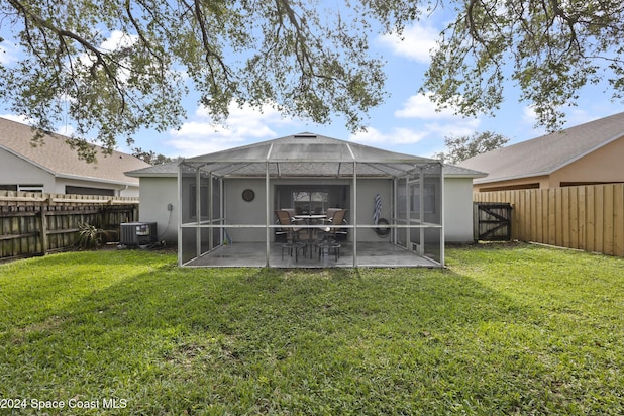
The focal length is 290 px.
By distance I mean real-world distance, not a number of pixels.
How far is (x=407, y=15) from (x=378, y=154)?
333 centimetres

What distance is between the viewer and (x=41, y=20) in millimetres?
6089

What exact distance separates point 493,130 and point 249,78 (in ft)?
116

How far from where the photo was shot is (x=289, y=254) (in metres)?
7.89

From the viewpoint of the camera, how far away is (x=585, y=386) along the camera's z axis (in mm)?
2248

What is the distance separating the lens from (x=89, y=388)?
7.39 feet

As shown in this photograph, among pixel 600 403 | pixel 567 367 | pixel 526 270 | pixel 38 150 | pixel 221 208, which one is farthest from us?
pixel 38 150

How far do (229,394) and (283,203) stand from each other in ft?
26.7

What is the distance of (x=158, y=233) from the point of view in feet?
32.0

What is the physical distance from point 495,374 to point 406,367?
0.71 m

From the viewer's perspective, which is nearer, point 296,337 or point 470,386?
point 470,386

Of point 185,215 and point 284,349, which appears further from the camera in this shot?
point 185,215

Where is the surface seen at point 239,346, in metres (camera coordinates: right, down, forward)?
(-0.71, 1.37, 2.87)

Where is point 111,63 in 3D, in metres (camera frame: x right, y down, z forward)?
(-5.09, -3.68, 7.41)

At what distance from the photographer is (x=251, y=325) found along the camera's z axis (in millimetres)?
3355

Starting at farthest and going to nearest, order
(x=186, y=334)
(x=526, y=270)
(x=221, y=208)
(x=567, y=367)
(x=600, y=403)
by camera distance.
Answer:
(x=221, y=208) → (x=526, y=270) → (x=186, y=334) → (x=567, y=367) → (x=600, y=403)

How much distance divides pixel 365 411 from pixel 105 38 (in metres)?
9.38

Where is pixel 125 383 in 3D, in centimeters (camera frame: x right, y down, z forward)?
(-147, 138, 230)

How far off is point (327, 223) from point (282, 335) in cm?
529

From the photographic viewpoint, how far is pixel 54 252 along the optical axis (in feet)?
26.1

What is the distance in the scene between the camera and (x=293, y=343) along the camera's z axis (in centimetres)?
294

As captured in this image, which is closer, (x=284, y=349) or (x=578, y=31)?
(x=284, y=349)

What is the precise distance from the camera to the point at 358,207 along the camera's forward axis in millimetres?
10220
